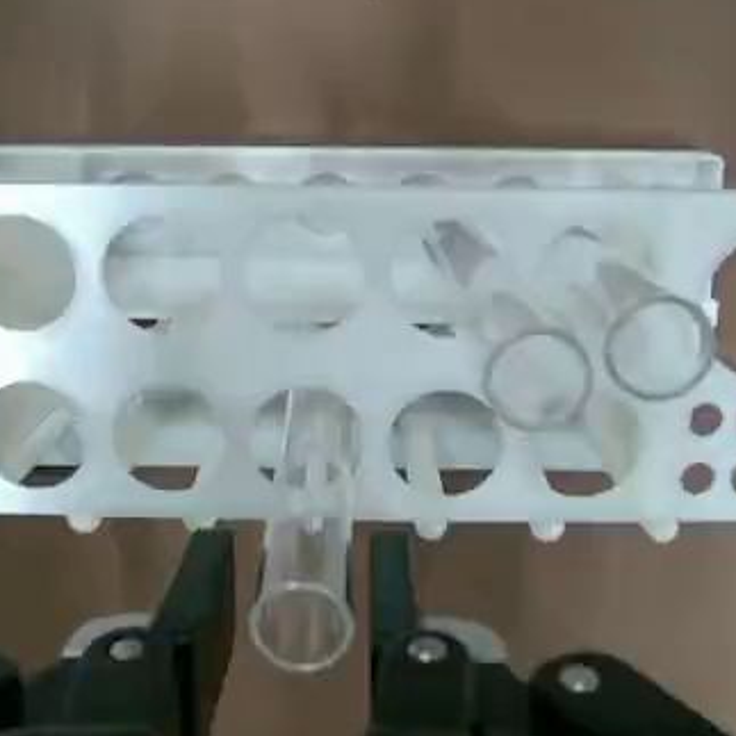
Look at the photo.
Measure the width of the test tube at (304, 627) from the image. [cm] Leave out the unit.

1.5

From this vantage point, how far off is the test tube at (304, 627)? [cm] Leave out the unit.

13.1

